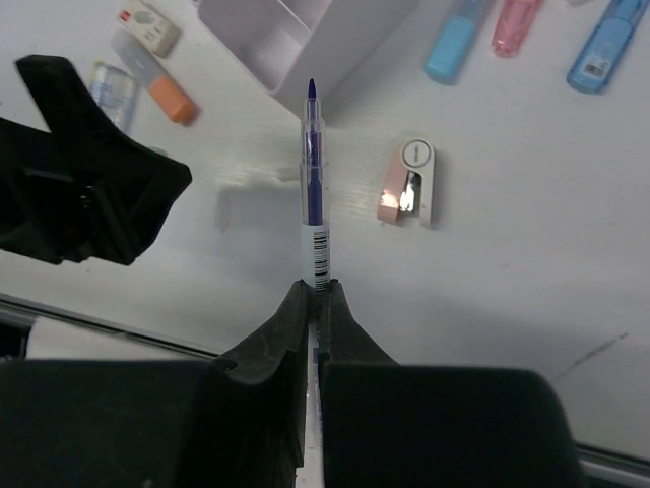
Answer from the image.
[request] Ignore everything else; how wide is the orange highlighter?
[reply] 0.024 metres
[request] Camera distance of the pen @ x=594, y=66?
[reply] 0.279 metres
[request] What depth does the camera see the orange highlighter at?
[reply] 0.360 metres
